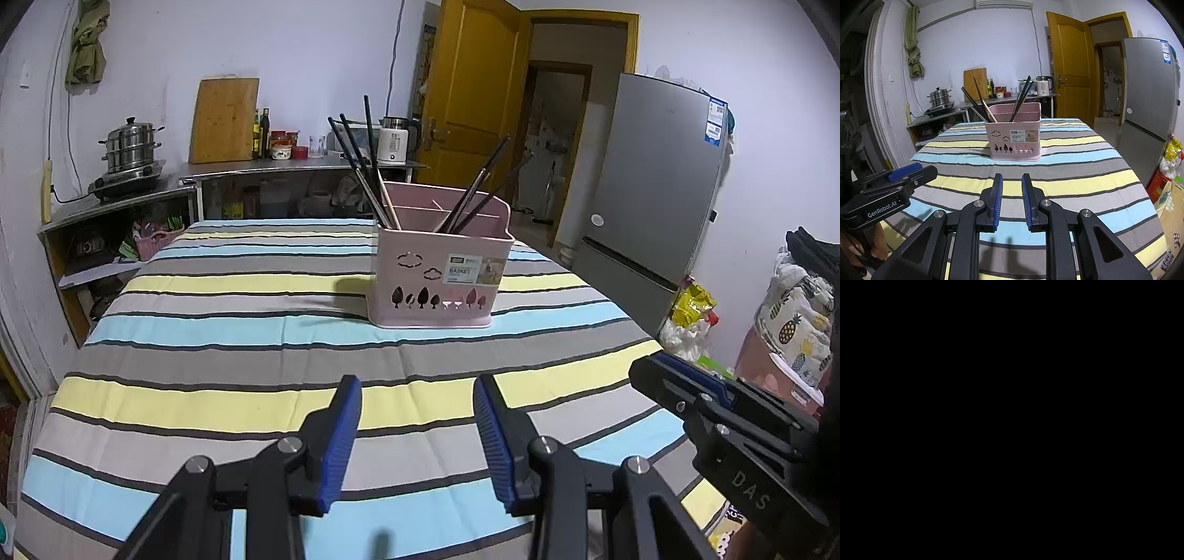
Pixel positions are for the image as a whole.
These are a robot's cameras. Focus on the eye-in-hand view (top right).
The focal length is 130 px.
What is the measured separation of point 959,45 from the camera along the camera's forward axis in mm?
1316

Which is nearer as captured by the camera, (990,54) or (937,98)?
(937,98)

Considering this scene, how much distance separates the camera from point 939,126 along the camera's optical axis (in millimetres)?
1400

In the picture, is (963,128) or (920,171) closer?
(920,171)

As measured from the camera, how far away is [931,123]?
136.7 centimetres

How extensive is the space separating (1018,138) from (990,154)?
0.390 feet

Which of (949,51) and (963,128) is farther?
(949,51)

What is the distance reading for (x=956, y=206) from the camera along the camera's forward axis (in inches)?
9.05

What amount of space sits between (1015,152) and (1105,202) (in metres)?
0.254

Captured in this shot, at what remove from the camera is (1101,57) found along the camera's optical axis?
2.213m

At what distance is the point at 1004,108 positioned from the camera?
39.6 cm

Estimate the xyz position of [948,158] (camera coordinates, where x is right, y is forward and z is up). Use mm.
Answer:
(-202, 398, -46)

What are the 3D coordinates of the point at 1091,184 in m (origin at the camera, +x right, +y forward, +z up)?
(0.173, 0.237, -0.086)

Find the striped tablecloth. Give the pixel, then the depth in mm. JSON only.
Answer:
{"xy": [1066, 172], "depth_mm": 287}

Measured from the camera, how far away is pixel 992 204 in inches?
3.11

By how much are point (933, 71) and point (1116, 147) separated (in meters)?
2.883

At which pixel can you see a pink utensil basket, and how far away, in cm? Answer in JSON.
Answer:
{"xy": [1015, 137], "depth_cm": 33.4}

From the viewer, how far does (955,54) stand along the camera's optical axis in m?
1.358
